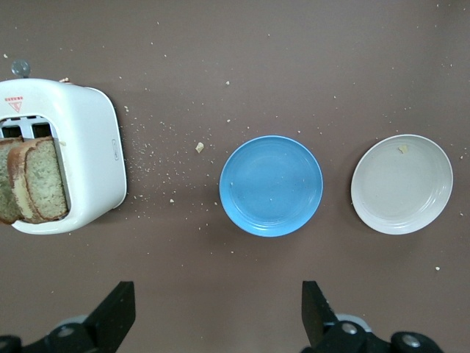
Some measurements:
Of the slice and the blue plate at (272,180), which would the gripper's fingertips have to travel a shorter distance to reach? slice
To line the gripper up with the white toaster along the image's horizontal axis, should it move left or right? left
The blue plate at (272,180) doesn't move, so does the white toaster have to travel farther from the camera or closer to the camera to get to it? farther
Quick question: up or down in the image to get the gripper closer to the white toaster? up
